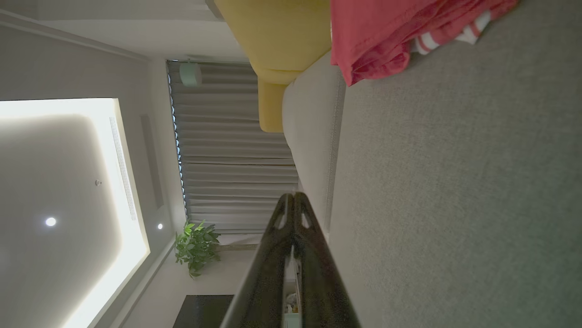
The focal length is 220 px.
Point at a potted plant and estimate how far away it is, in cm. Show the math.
Location: (195, 246)
Edge pixels: (196, 276), (197, 223)
Size in the image = √((197 - 196)² + (276 - 223)²) = 53 px
Real size ≈ 79.5 cm
Depth = focal length · real size / size in the image = 220 · 79.5 / 53 = 330.0 cm
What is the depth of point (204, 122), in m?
3.545
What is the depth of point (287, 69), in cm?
137.8
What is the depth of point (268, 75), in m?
1.776
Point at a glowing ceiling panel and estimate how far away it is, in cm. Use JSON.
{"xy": [58, 182], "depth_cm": 206.1}
